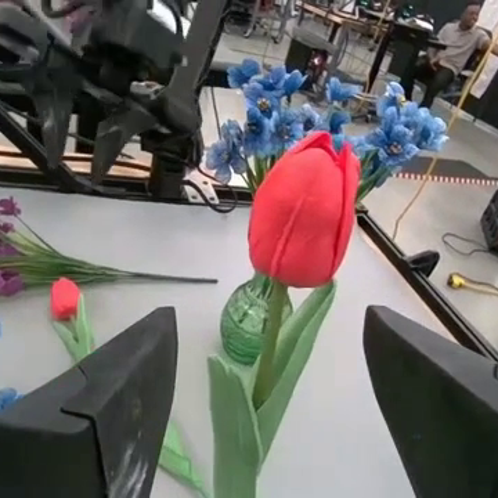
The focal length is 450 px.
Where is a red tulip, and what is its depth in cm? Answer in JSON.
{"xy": [302, 222], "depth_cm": 12.9}
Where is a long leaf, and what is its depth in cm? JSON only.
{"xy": [302, 325], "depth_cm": 16.1}
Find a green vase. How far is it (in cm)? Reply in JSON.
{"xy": [244, 316], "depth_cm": 46.4}
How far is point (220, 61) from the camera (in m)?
0.636
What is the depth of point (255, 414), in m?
0.154
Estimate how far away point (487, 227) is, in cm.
320.3
